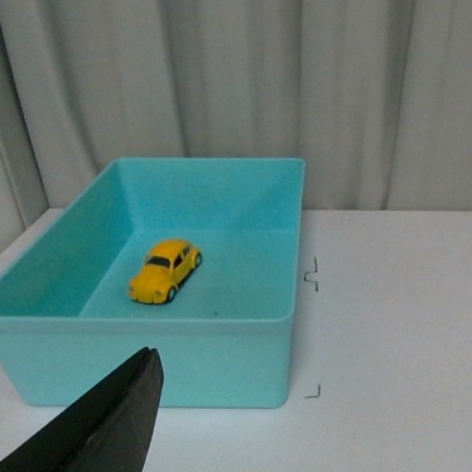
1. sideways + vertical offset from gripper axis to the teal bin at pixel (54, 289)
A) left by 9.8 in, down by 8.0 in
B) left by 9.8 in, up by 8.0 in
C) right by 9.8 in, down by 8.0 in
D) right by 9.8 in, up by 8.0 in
A)
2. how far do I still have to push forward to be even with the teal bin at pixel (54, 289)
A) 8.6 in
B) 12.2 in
B)
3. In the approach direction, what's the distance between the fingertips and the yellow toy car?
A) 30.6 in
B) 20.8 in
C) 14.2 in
C)
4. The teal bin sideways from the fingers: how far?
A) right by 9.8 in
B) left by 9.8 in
B)
